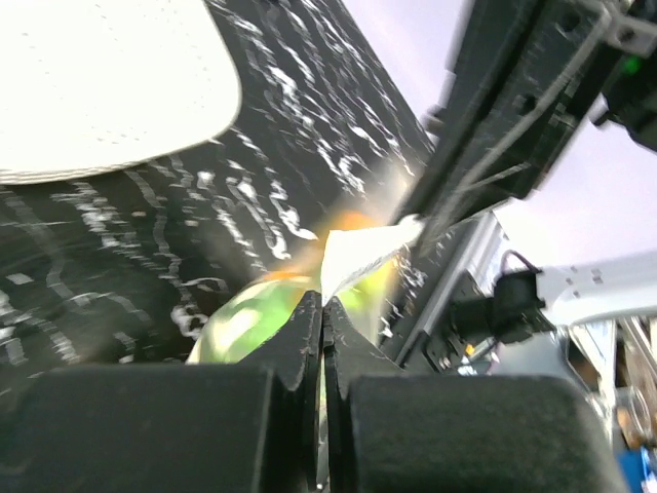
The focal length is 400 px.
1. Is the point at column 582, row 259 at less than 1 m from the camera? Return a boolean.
True
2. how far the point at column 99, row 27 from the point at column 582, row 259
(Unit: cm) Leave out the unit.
87.0
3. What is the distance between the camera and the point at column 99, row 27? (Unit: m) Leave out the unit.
0.378
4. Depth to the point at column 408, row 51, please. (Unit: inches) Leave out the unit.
28.6
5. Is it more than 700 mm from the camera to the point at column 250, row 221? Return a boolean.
False
